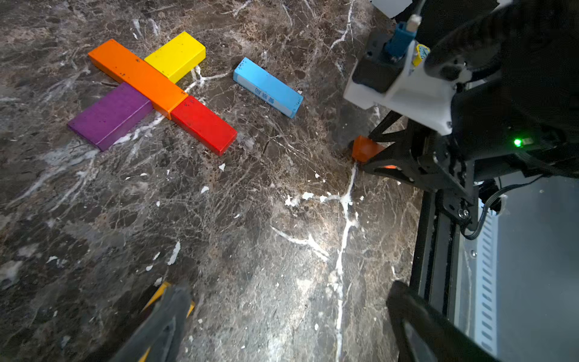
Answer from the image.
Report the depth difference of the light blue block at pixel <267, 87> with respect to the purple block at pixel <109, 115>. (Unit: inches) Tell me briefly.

I'd say 2.7 inches.

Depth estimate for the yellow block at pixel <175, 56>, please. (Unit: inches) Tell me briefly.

The yellow block at pixel <175, 56> sits about 8.6 inches away.

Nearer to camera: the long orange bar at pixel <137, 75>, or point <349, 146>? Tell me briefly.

The nearer one is the long orange bar at pixel <137, 75>.

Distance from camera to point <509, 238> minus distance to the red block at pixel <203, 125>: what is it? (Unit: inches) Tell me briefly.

It's 4.8 inches deeper.

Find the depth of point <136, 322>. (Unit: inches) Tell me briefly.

Point <136, 322> sits about 2.7 inches away.

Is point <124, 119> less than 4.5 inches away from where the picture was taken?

No

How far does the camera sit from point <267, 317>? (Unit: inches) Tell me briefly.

Roughly 7.3 inches from the viewpoint.

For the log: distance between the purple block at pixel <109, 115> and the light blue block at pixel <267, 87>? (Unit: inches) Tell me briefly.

Just about 6.3 inches.

